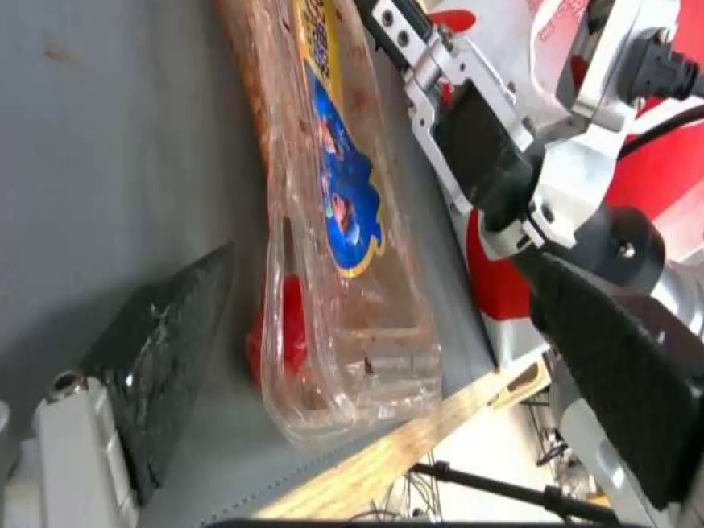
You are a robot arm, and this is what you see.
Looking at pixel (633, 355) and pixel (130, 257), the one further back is pixel (130, 257).
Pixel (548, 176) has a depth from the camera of 17.5 centimeters.
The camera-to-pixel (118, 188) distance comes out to 11.8 centimeters.
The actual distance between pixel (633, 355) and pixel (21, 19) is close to 16.9 centimeters.
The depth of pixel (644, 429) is 8.3 centimeters.
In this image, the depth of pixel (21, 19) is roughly 10.9 centimeters.
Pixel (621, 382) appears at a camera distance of 8.9 centimeters.
